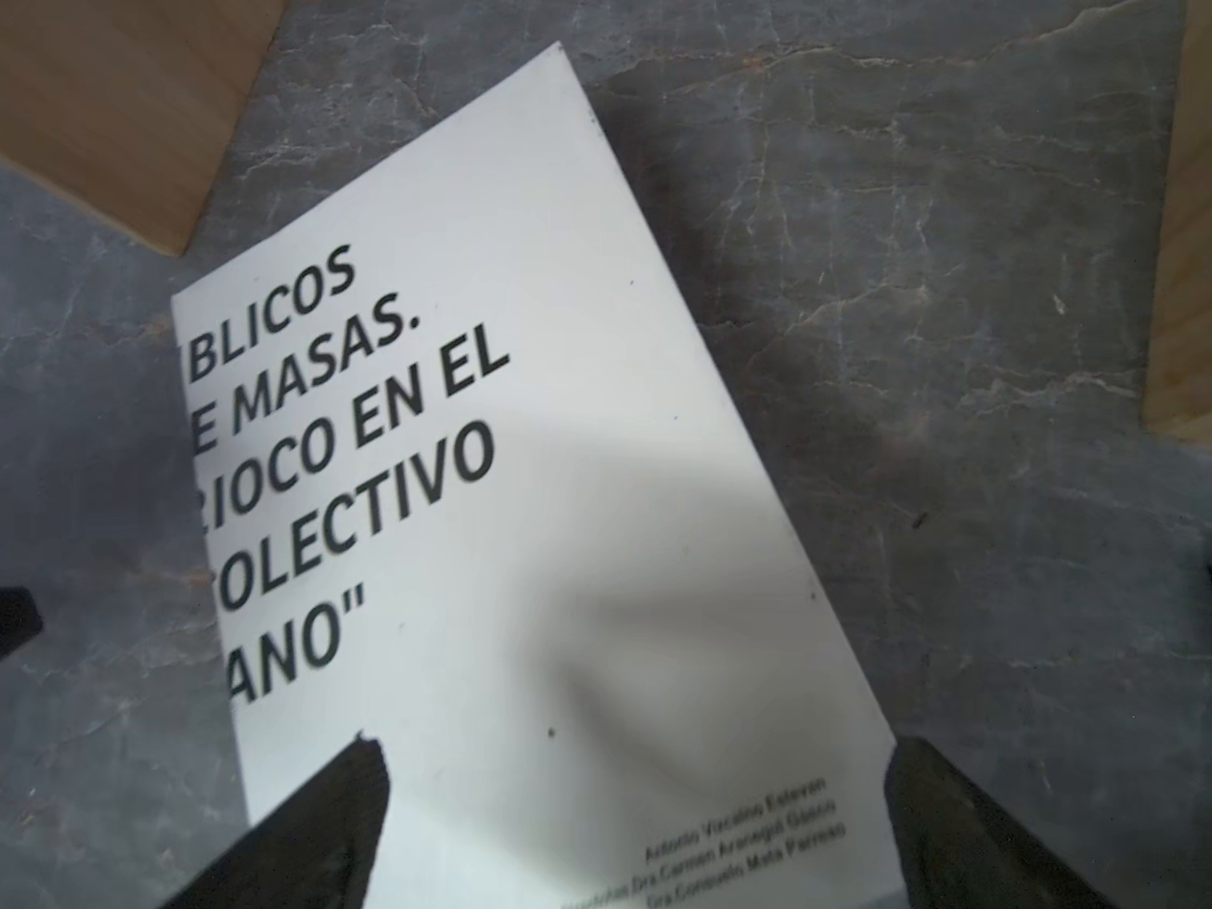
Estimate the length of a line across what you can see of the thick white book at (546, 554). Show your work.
Actual span ≈ 15.3 cm
Edge pixels: (231, 706), (756, 454)
Span in pixels = √((756 − 231)² + (706 − 454)²) = 582 px
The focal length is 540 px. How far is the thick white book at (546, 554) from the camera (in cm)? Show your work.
Distance from the camera = focal length × actual span / span in pixels = 540 × 15.3 / 582 = 14.2 cm
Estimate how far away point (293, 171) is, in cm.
24.3
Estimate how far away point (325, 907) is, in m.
0.082
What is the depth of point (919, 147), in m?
0.182
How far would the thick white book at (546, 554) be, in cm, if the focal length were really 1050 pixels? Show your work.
Distance from the camera = focal length × actual span / span in pixels = 1050 × 15.3 / 582 = 27.6 cm
